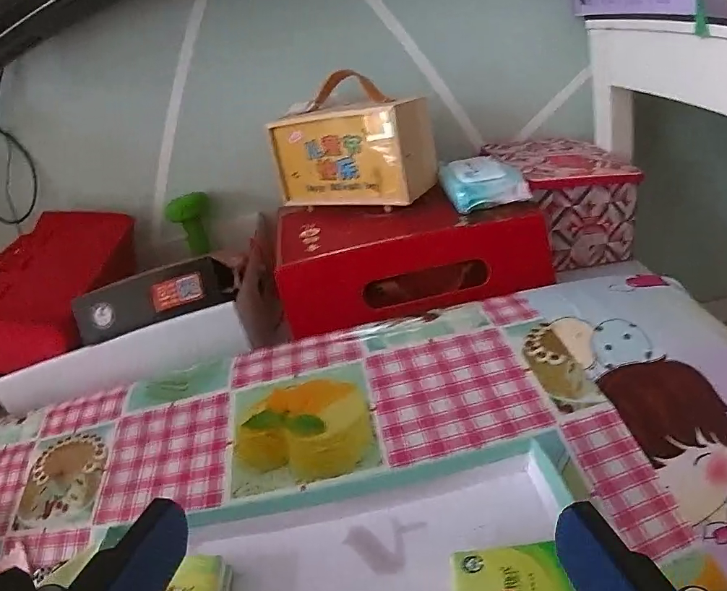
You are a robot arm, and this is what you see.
the surface at <111, 347> z distance from camera:
45.4 centimetres.
the surface at <303, 334> z distance from camera:
50.4 centimetres.
the surface at <115, 482> z distance from camera:
31.0 centimetres.
the surface at <494, 1> z distance from camera:
59.6 centimetres.
the surface at <682, 95> z distance from camera:
41.9 centimetres.
